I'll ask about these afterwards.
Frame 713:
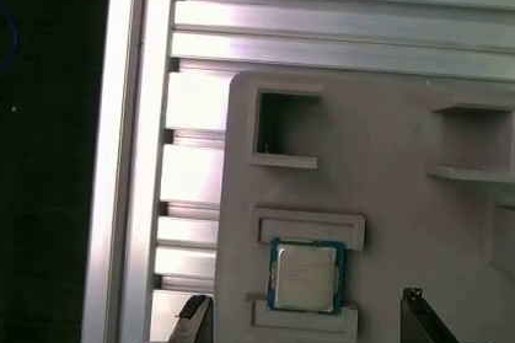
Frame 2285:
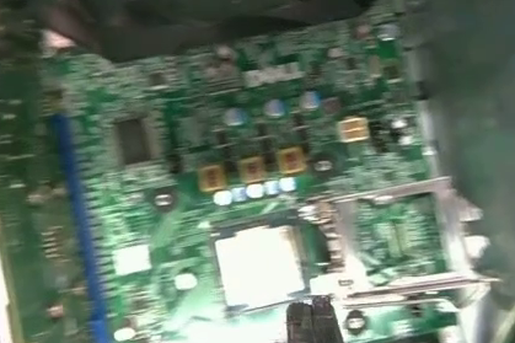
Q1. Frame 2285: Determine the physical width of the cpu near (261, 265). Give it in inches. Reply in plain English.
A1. I'd say 1.4 inches.

